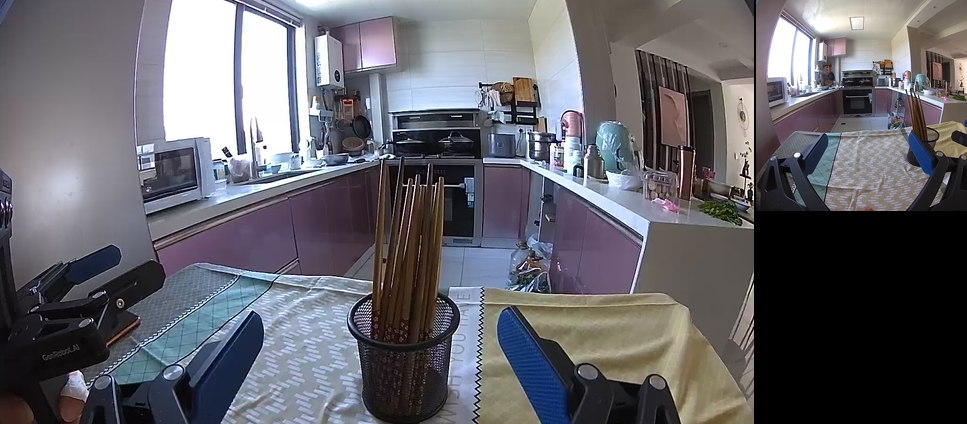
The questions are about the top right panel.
1. When you look at this photo, can you tell me which of the two, pixel 831,102 or the kitchen floor located at 861,121, is positioned farther away from the camera that took it?
The kitchen floor located at 861,121.
2. What's the spatial distance between pixel 911,102 and the kitchen floor located at 861,121?
209 centimetres.
3. Pixel 911,102 is how far from the camera?
29 centimetres.
4. Pixel 830,54 is how far from pixel 861,80?
119 centimetres.
5. Checking: how far is pixel 831,102 from pixel 883,27?
209 centimetres.
